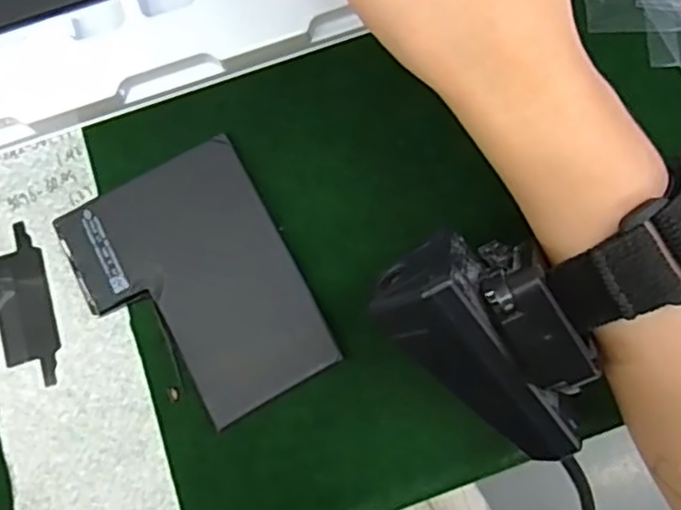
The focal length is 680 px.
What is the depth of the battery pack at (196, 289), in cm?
23.5
